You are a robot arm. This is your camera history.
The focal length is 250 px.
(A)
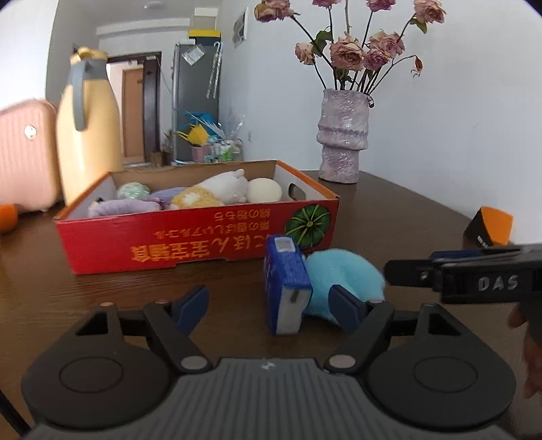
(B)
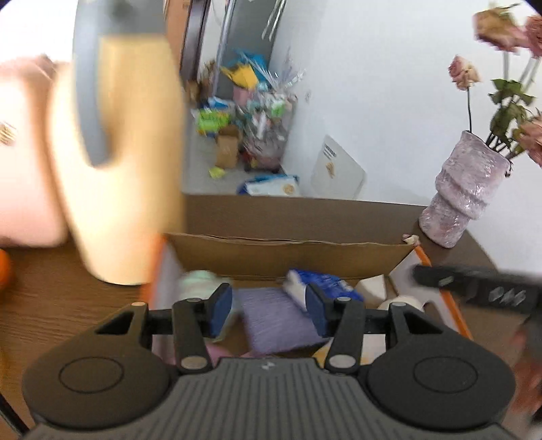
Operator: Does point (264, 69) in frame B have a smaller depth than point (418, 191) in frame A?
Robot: no
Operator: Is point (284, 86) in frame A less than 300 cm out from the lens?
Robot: yes
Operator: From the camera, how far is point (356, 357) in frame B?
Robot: ~5.8 cm
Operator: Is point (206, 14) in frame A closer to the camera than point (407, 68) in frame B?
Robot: no
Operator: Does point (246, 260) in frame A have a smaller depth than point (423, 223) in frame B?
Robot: yes
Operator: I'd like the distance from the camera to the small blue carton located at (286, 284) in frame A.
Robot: ~17.3 cm
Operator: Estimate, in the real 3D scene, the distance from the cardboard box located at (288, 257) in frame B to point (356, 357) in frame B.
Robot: ~22.8 cm
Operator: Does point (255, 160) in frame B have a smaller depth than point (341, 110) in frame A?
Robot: no
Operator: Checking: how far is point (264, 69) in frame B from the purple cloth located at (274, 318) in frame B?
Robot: ~221.2 cm
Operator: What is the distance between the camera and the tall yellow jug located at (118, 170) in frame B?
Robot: ~17.1 cm
